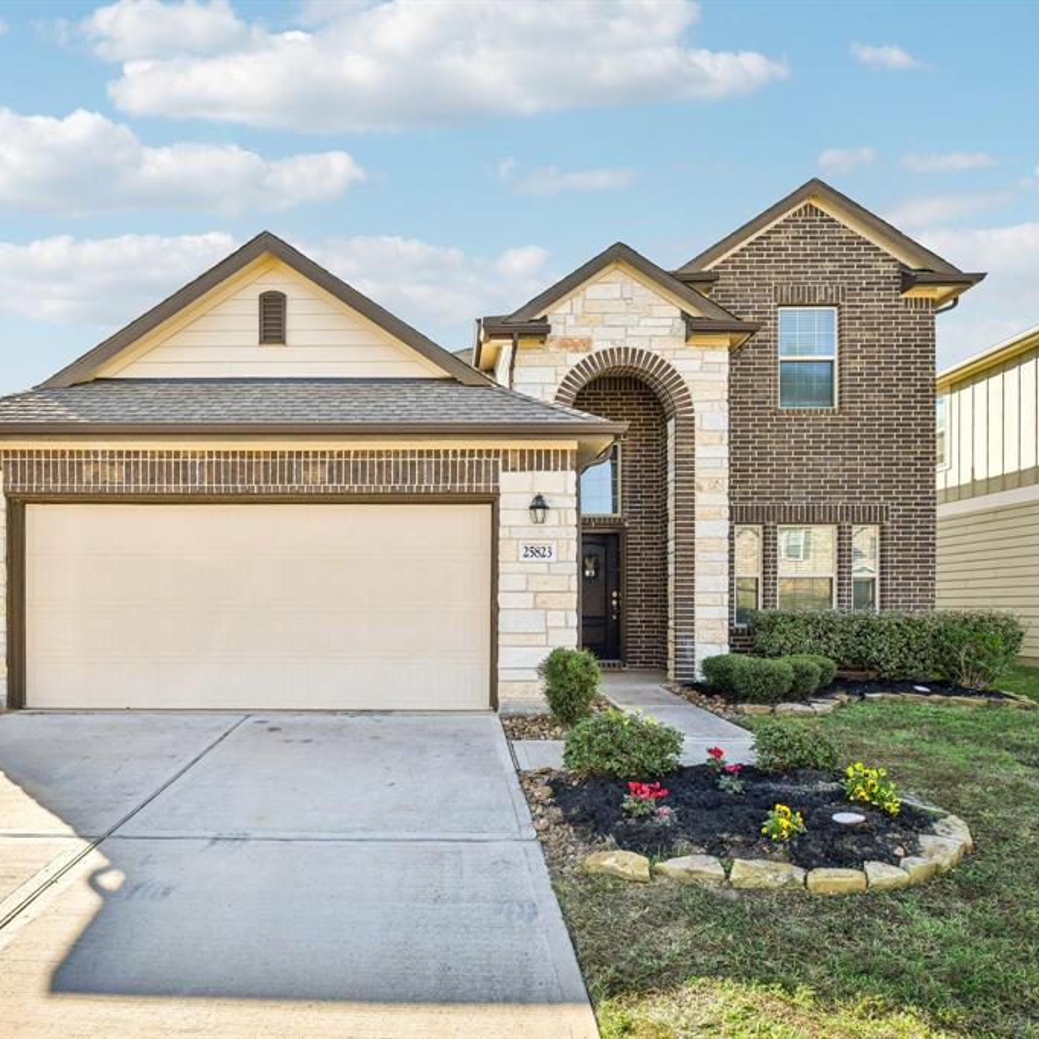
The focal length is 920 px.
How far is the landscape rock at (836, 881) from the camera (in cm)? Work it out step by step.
Edge pixels: (805, 881), (867, 881)
Actual size ~ 32.0 cm
Size in the image = 867 - 805 = 62 px
Depth = focal length * actual size / size in the image = 920 * 32.0 / 62 = 474.8 cm
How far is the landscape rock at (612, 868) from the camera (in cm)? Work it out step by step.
Edge pixels: (582, 861), (651, 872)
Actual size ~ 38.1 cm
Size in the image = sqrt((651 - 582)**2 + (872 - 861)**2) = 70 px
Depth = focal length * actual size / size in the image = 920 * 38.1 / 70 = 500.7 cm
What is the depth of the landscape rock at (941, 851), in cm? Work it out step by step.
Edge pixels: (918, 850), (964, 850)
Actual size ~ 26.3 cm
Size in the image = 964 - 918 = 46 px
Depth = focal length * actual size / size in the image = 920 * 26.3 / 46 = 526.0 cm
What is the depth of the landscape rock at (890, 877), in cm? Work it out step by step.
Edge pixels: (865, 875), (910, 875)
Actual size ~ 23.5 cm
Size in the image = 910 - 865 = 45 px
Depth = focal length * actual size / size in the image = 920 * 23.5 / 45 = 480.4 cm
